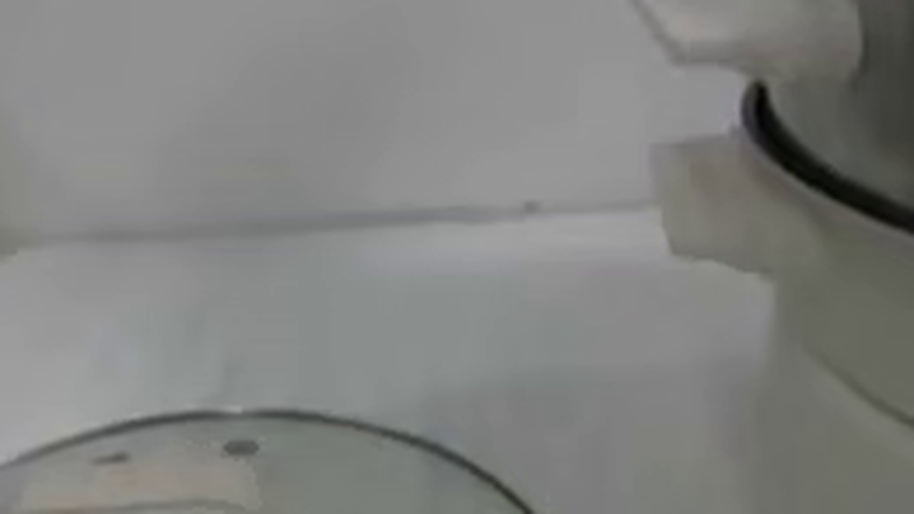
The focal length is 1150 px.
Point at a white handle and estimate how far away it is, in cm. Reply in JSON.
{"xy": [761, 22], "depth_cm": 28.6}
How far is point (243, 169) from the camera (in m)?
0.697
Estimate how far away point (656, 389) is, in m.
0.498
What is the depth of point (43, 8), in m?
0.669
